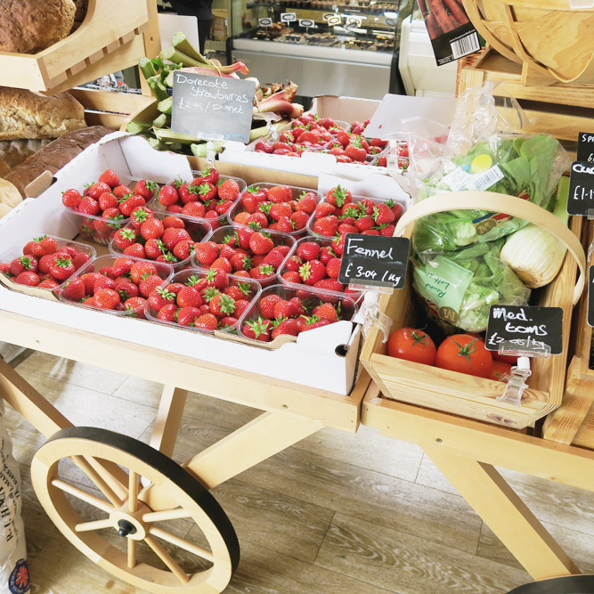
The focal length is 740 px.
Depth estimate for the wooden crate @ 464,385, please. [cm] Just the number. 88.0
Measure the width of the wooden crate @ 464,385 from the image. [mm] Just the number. 251
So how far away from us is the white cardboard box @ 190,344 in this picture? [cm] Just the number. 105.1
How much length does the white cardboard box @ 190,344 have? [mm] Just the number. 574
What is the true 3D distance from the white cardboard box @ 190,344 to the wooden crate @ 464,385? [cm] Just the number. 39.9
